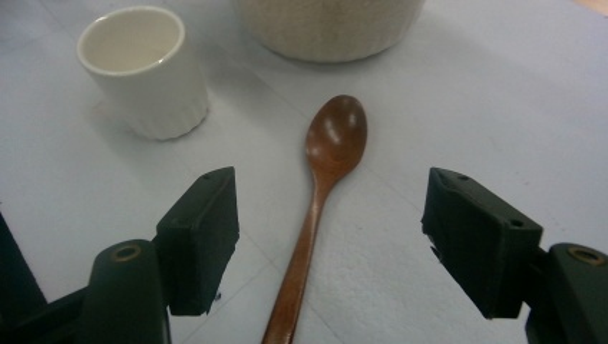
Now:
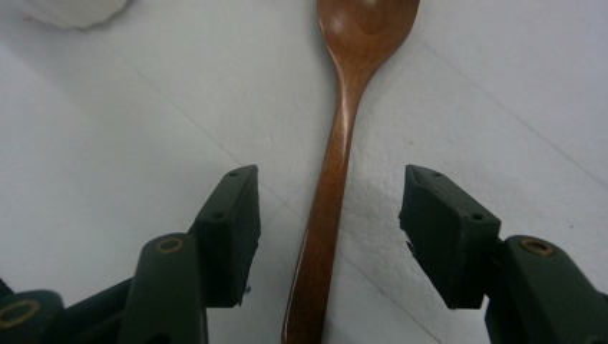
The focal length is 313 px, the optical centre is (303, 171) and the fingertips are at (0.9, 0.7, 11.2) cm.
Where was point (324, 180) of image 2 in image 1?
[299, 244]
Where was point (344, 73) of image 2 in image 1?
[318, 180]
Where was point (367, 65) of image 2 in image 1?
[333, 177]
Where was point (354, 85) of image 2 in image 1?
[323, 188]
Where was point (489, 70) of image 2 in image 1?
[411, 189]
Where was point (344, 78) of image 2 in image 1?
[318, 183]
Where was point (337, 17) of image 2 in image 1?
[316, 147]
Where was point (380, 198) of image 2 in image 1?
[338, 264]
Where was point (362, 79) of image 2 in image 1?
[328, 185]
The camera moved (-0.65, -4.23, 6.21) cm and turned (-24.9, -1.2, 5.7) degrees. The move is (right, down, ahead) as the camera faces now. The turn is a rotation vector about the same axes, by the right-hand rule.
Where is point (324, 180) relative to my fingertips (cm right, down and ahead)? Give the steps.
Same point in image 1: (299, 244)
Lens distortion: small
Without the rotation = (299, 244) rotated by (24.9, 1.2, -5.7) degrees = (306, 106)
Disparity in y = 106 − 180 = -74 px
Pixels from centre = 106 − 171 = -65 px
Depth = (focal length × move down − pixels from centre × move ahead) ÷ disparity = (313 × (-4.23) − (-65) × 6.21) ÷ (-74) = (-1323.99 − (-403.65)) ÷ (-74) = -920.34 ÷ (-74) = 12.4 cm
Right of the camera = (x − centre x) × depth ÷ focal length = (324 − 303) × 12.4 ÷ 313 = 0.8 cm
Down from the camera = (y − centre y) × depth ÷ focal length = (180 − 171) × 12.4 ÷ 313 = 0.4 cm
Offset = (right, down, depth) − fingertips = (0.8, 0.4, 12.4) − (0.9, 0.7, 11.2) = (-0.1, -0.3, 1.2) cm
Would closing now pinch that exact spot? maybe
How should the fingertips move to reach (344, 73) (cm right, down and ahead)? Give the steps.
Same point in image 1: (318, 180)
Lens distortion: small
Without the rotation = (318, 180) rotated by (24.9, 1.2, -5.7) degrees = (320, 35)
Disparity in y = 35 − 73 = -38 px
Pixels from centre = 35 − 171 = -136 px
Depth = (focal length × move down − pixels from centre × move ahead) ÷ disparity = (313 × (-4.23) − (-136) × 6.21) ÷ (-38) = (-1323.99 − (-844.56)) ÷ (-38) = -479.43 ÷ (-38) = 12.6 cm
Right of the camera = (x − centre x) × depth ÷ focal length = (344 − 303) × 12.6 ÷ 313 = 1.7 cm
Down from the camera = (y − centre y) × depth ÷ focal length = (73 − 171) × 12.6 ÷ 313 = -3.9 cm
Offset = (right, down, depth) − fingertips = (1.7, -3.9, 12.6) − (0.9, 0.7, 11.2) = (0.8, -4.6, 1.4) cm
Would closing now pinch that exact spot? no
